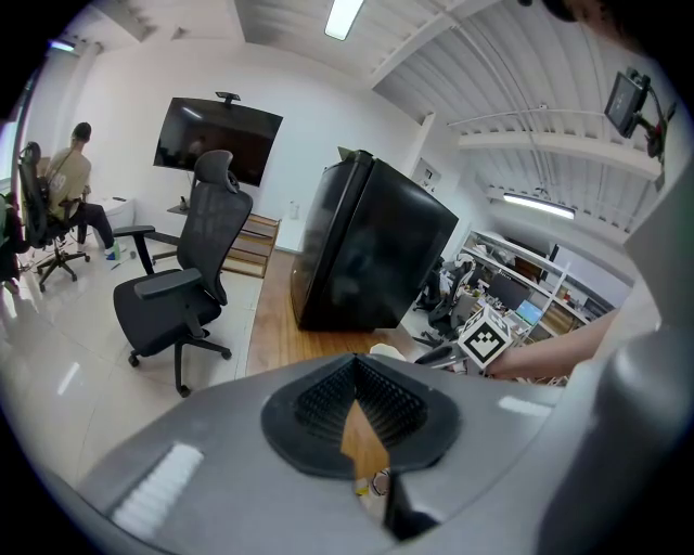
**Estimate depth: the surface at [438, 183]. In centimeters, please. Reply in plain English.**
The depth is 206.0 centimeters.

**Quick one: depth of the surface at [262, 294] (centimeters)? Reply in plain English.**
Around 52.1 centimeters.

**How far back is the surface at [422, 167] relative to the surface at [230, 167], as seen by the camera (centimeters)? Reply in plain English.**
It's 70.2 centimeters deeper.

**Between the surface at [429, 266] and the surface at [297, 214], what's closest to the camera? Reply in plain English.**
The surface at [429, 266] is closest.

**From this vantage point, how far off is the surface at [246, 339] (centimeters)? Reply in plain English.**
That's 105.7 centimeters.

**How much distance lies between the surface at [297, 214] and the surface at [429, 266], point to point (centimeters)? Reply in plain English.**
Straight line: 166.7 centimeters.

